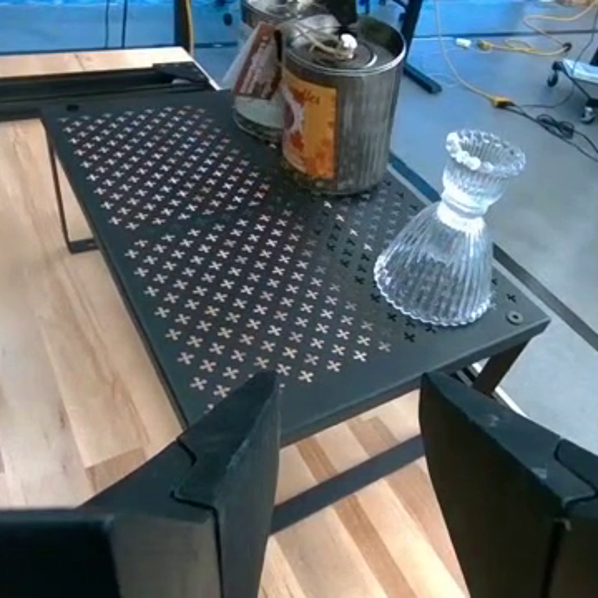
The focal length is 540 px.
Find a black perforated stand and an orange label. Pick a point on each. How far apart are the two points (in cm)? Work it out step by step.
Black perforated stand: pixel (240, 254), depth ≈ 30.9 cm
Orange label: pixel (309, 113), depth ≈ 33.0 cm
Difference across the image ≈ 9.7 cm
Depth difference = 33.0 - 30.9 = 2.1 cm
Distance = √(difference across the image² + depth difference²) = √(9.7² + 2.1²) = 9.9 cm
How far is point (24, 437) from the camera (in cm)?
35.1
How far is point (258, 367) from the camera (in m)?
0.25
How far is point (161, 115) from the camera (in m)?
0.41
